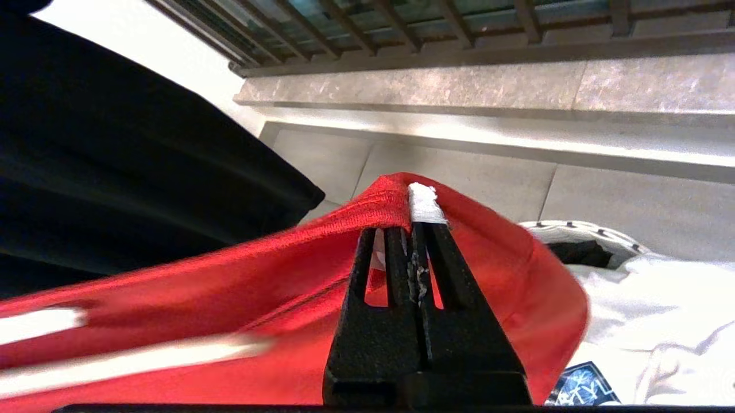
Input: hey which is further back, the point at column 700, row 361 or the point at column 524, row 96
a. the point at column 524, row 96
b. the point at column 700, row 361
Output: a
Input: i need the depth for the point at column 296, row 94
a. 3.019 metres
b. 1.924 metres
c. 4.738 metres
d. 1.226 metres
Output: d
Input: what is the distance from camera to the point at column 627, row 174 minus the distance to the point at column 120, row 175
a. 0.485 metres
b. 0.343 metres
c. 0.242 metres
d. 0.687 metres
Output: b
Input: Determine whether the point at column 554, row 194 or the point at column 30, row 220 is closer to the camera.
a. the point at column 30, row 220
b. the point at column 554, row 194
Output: a
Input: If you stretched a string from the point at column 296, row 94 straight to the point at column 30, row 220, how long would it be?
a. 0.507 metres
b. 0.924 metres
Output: b
